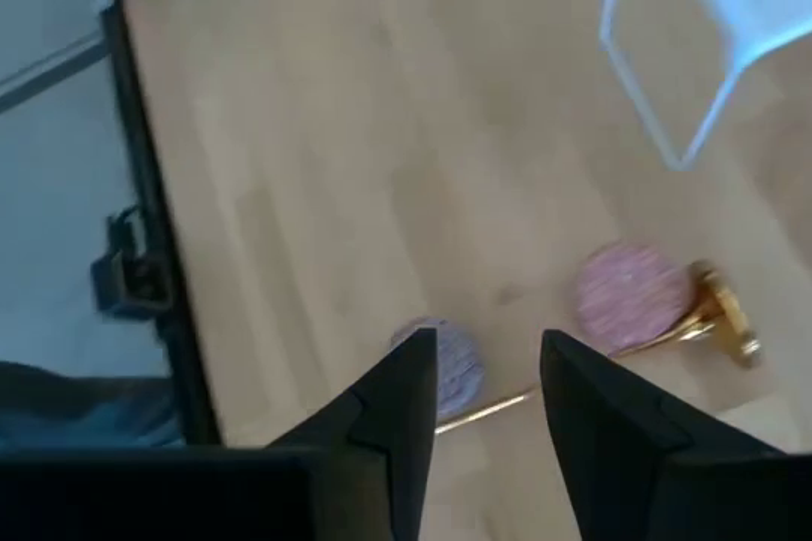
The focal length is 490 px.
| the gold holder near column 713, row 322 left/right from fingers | right 13.7cm |
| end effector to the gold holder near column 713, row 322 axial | 14.8cm |
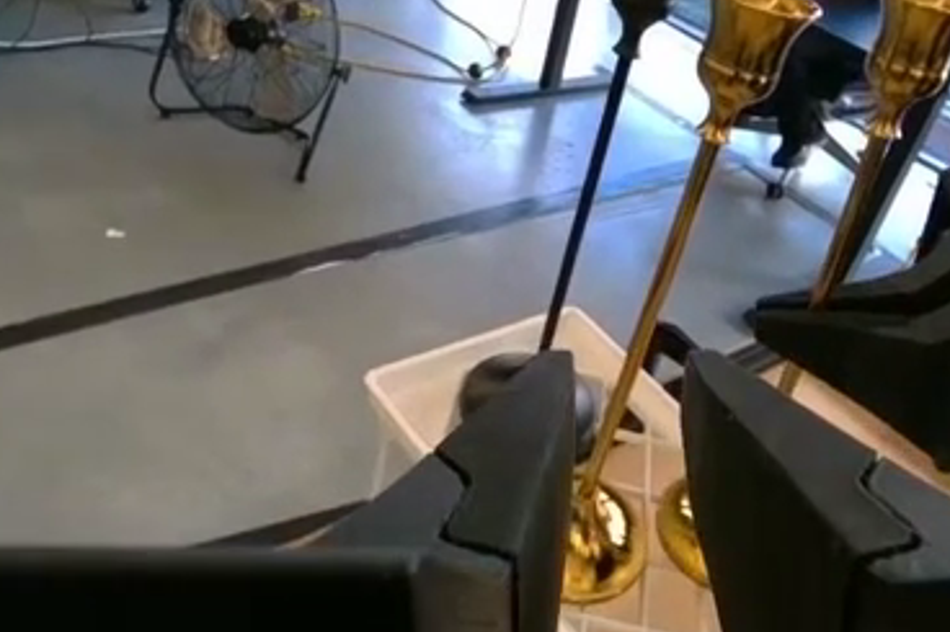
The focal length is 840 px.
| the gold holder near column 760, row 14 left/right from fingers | right 4.8cm |
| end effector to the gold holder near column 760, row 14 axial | 14.2cm |
